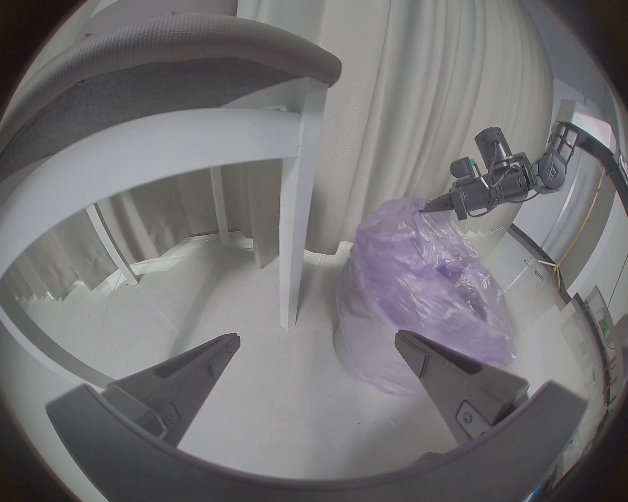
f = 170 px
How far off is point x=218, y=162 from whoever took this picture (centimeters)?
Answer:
10.2cm
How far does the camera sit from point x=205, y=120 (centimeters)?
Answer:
7.9cm
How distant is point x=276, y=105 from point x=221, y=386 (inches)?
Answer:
17.4in
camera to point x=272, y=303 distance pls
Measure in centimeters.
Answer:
41.1cm
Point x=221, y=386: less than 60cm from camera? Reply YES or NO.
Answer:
YES
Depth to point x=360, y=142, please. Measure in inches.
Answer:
13.0in
